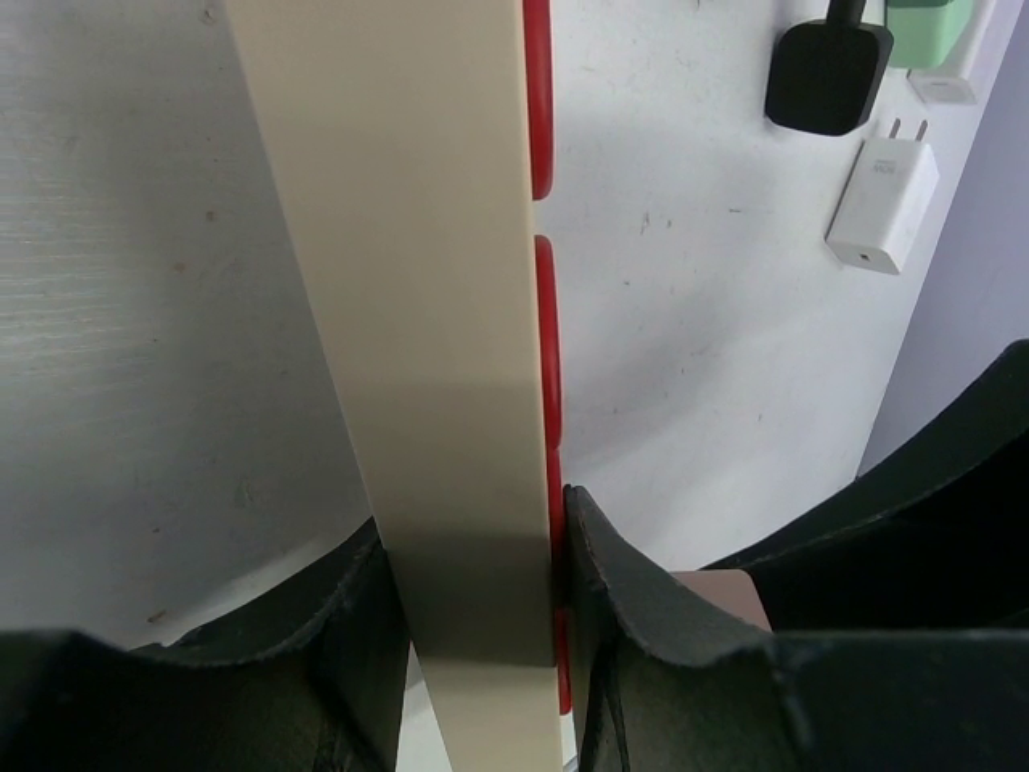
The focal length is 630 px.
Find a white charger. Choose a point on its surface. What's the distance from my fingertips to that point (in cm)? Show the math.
Where the fingertips would meet: pixel (490, 494), depth ≈ 14.8 cm
White charger: pixel (877, 224), depth ≈ 30.7 cm
Forward = object depth − fingertip depth = 30.7 − 14.8 = 15.9 cm
Right of the fingertips ≈ 18.2 cm
Down from the fingertips ≈ -10.7 cm
Total distance = √(forward² + right² + down²) = √(15.9² + 18.2² + (-10.7)²) = 26.4 cm
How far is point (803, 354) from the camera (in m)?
0.357
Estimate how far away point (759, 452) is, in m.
0.363
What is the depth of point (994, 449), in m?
0.140
